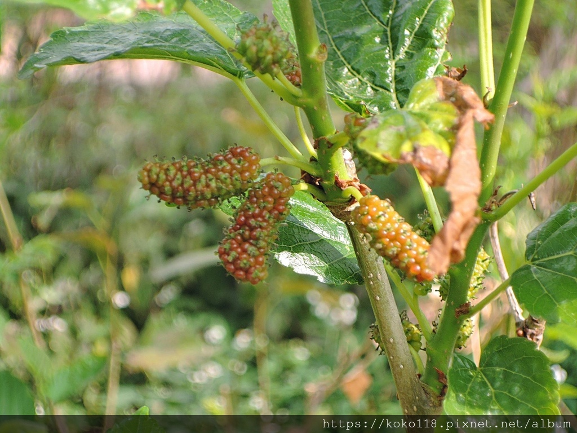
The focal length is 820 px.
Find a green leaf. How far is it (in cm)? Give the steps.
Pixel: (314, 242)
Edge pixels: (231, 200), (362, 282)
Span in pixels = √((362 − 231)² + (282 − 200)²) = 155 px
Physical span ≈ 4.2 cm
Distance = focal length × physical span / span in pixels = 820 × 4.2 / 155 = 22.2 cm
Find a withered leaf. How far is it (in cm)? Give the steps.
Pixel: (460, 177)
Edge pixels: (445, 272), (467, 85)
Span in pixels = √((467 − 445)² + (272 − 85)²) = 188 px
Physical span ≈ 3.4 cm
Distance = focal length × physical span / span in pixels = 820 × 3.4 / 188 = 14.8 cm
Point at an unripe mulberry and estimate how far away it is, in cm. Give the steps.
Pixel: (201, 177)
Edge pixels: (142, 186), (260, 169)
Span in pixels = √((260 − 142)² + (186 − 169)²) = 119 px
Physical span ≈ 2.6 cm
Distance = focal length × physical span / span in pixels = 820 × 2.6 / 119 = 17.9 cm
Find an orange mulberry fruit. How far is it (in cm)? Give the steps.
Pixel: (393, 237)
Edge pixels: (360, 199), (431, 279)
Span in pixels = √((431 − 360)² + (279 − 199)²) = 107 px
Physical span ≈ 2.2 cm
Distance = focal length × physical span / span in pixels = 820 × 2.2 / 107 = 16.9 cm
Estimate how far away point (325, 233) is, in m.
0.225
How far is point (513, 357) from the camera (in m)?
0.194
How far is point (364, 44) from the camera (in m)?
0.210
